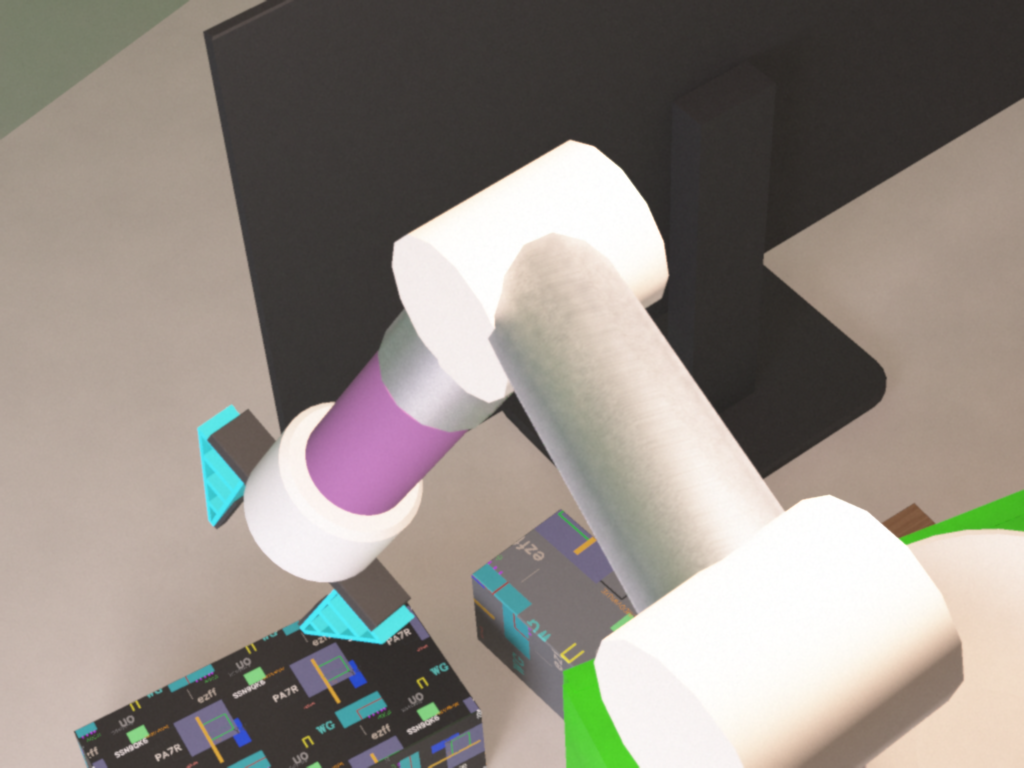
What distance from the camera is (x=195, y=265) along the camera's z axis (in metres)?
1.53

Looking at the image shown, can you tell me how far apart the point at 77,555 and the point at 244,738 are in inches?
9.05

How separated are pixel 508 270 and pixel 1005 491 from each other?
78.1 cm

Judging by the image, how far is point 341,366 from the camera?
117.5cm

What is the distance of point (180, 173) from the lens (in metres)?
1.60

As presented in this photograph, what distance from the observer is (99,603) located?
1.35 m

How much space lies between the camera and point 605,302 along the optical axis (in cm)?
63.9

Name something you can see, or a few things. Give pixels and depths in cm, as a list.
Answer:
- monitor [625, 83]: 117.7 cm

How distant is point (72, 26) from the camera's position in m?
2.98

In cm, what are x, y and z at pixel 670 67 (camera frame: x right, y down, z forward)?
(8.8, -17.5, 119.3)

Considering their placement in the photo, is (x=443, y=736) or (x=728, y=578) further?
(x=443, y=736)

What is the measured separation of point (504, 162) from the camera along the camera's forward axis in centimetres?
115.4

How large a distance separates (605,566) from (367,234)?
0.27 metres

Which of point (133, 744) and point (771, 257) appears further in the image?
point (771, 257)

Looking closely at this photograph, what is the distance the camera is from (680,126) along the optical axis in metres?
1.22

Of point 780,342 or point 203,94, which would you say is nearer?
point 780,342

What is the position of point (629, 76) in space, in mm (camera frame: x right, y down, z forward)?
(64, -168, 1175)

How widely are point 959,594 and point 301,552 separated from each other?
396 millimetres
